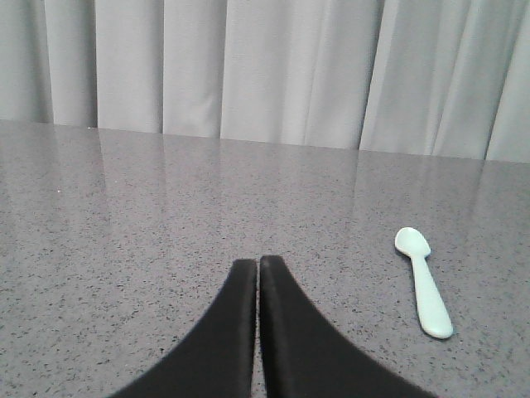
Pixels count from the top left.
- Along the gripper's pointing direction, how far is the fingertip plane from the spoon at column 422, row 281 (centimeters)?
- Approx. 18.8 cm
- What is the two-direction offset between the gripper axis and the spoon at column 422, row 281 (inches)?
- 5.7 in right / 5.2 in down
